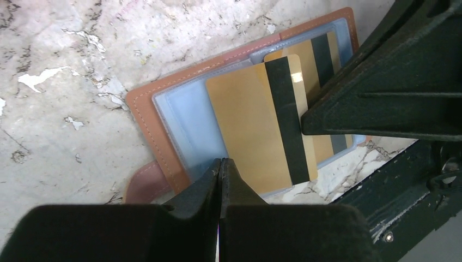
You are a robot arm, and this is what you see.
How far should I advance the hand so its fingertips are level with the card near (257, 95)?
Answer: Roughly 2.5 cm
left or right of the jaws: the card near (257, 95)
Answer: Right
